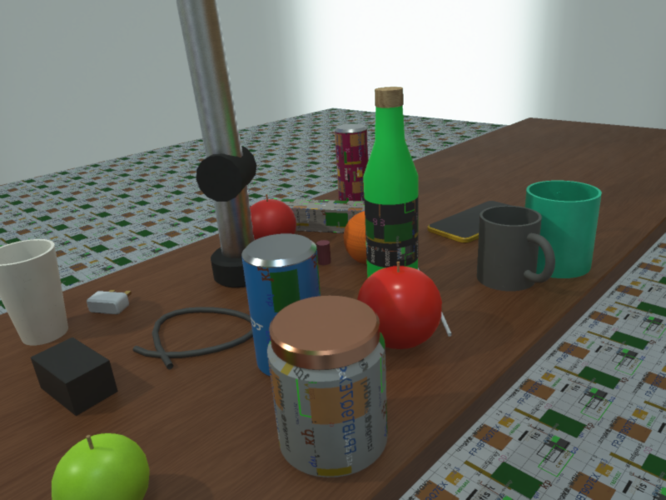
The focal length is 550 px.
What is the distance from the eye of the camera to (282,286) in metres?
0.459

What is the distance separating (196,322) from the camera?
1.994ft

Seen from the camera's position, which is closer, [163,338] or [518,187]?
[163,338]

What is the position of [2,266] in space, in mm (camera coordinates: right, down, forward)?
(-325, 16, 537)

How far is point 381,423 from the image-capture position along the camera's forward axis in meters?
0.396

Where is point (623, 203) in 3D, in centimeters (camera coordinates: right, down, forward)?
(45.9, -7.3, 86.3)

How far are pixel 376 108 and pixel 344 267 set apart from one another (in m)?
0.226

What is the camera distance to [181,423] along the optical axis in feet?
1.502

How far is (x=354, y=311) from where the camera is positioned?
394 millimetres

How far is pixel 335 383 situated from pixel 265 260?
13.9 cm

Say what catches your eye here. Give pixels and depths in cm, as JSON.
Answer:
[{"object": "can", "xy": [351, 161], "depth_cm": 87.9}, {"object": "jar", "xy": [329, 385], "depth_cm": 35.5}, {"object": "cup", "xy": [32, 290], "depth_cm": 55.7}]

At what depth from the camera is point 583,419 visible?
5.133 feet

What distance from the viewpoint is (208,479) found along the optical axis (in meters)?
0.401

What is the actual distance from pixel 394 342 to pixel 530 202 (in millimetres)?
264

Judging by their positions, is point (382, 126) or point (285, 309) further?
point (382, 126)

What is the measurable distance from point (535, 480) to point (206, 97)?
126.2cm

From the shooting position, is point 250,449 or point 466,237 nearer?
point 250,449

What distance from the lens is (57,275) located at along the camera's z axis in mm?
583
